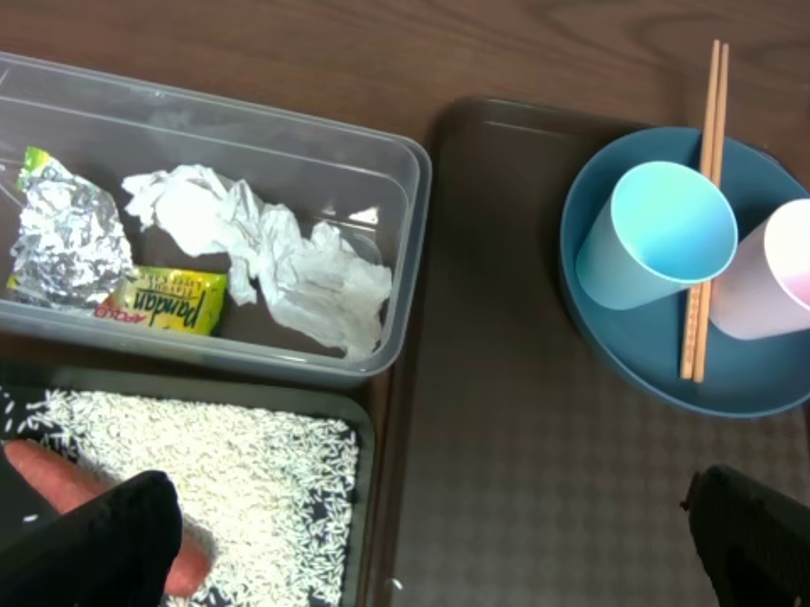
- The pink cup at pixel column 804, row 280 sits on which side of the fingers, left or right?
= right
- The large round blue plate at pixel column 766, row 373 sits on which side of the fingers, left or right?
= right
- The foil wrapper at pixel column 73, row 247 sits on which side of the fingers, left or right?
= left
- The light blue cup at pixel column 660, row 243 sits on which side of the fingers, left or right?
= right
